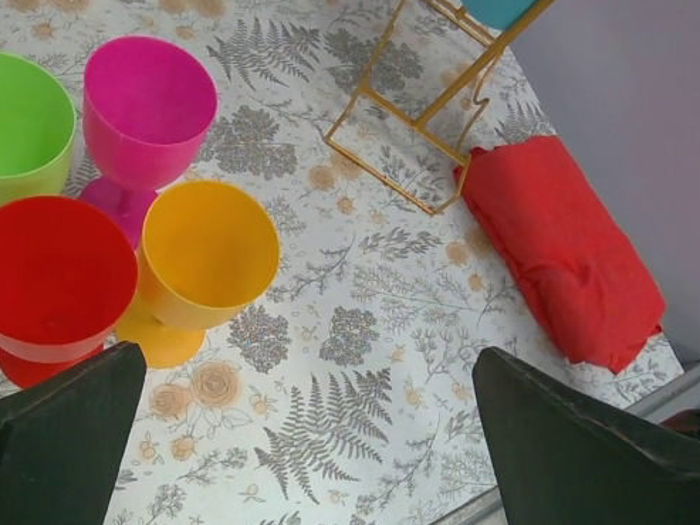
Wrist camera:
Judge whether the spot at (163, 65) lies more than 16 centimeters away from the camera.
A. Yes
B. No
A
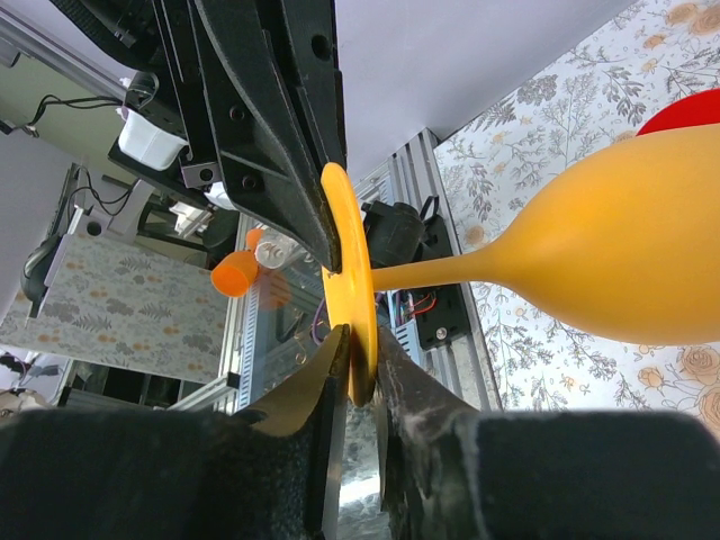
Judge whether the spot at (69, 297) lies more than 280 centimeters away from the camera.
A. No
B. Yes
A
